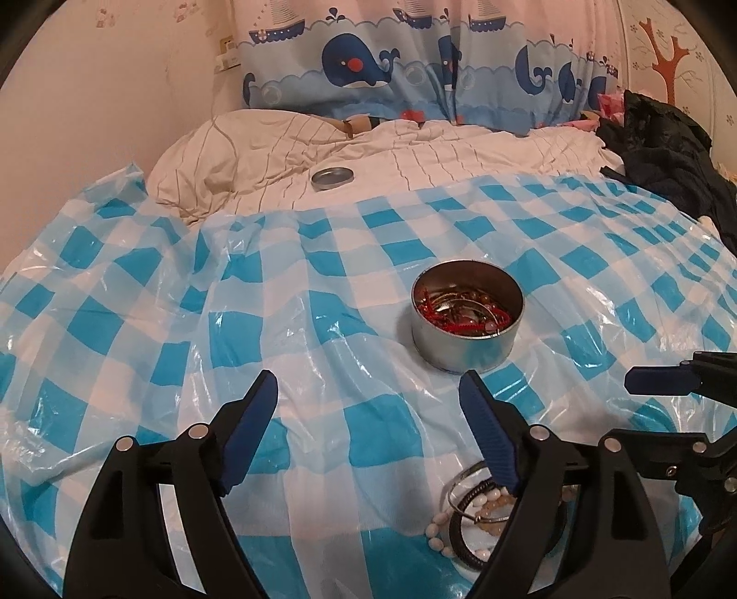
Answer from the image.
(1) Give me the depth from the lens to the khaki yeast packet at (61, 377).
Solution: I don't see the khaki yeast packet anywhere in the frame.
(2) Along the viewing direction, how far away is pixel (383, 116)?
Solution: 85.6 cm.
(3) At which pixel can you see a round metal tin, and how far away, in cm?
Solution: (465, 323), 24.0 cm
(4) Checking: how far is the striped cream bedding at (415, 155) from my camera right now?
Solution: 65.8 cm.
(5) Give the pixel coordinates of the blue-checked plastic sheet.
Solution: (323, 285)
